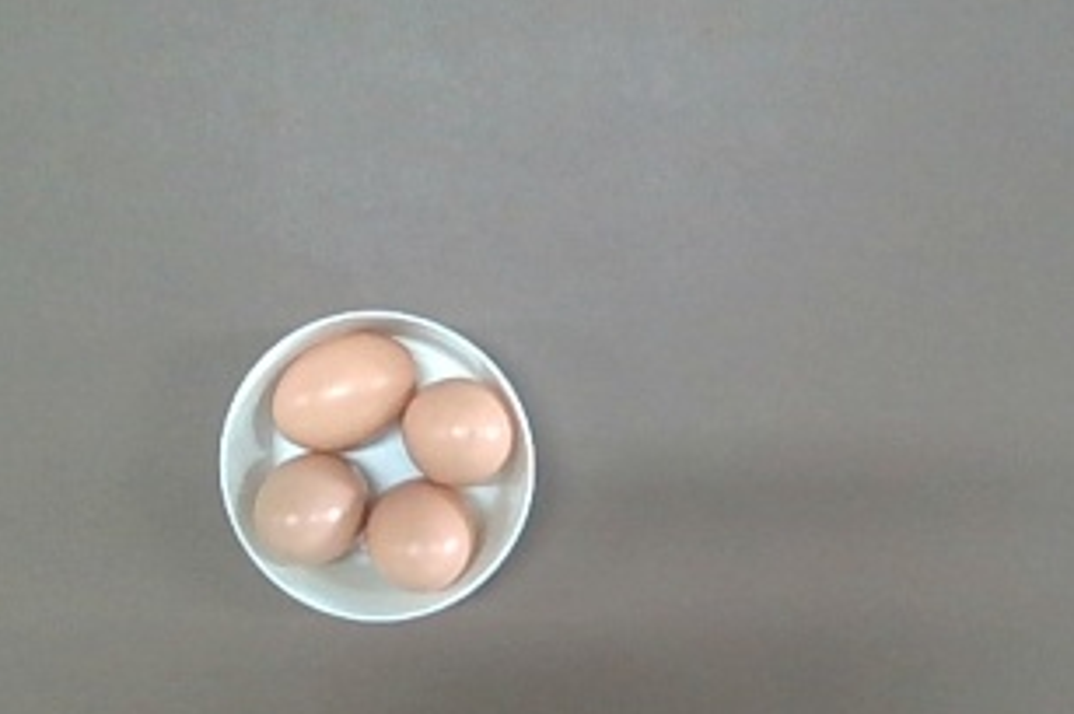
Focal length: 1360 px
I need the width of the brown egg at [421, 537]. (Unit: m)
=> 0.042m, roughly.
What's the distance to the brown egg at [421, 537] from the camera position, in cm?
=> Roughly 51.1cm.
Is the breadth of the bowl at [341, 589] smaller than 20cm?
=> Yes
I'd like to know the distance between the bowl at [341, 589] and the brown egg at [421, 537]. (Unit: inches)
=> It comes to 1.6in.
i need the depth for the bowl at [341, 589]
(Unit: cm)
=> Approximately 52.4cm.
